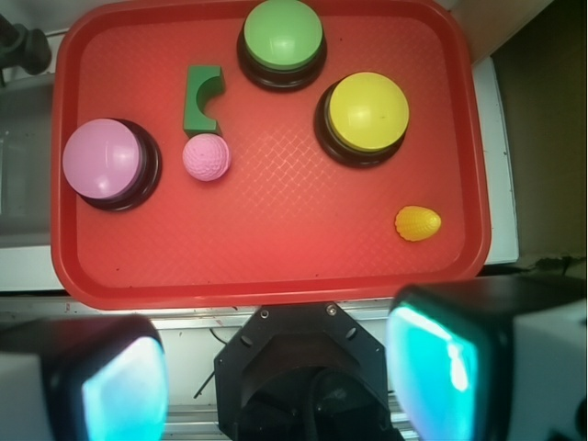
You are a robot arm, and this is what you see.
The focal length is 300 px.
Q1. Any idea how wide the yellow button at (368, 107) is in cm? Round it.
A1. Approximately 7 centimetres.

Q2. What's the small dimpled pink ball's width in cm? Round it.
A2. I'd estimate 4 centimetres.

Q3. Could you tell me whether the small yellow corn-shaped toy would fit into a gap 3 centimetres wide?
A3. No

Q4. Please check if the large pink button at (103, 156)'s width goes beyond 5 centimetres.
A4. Yes

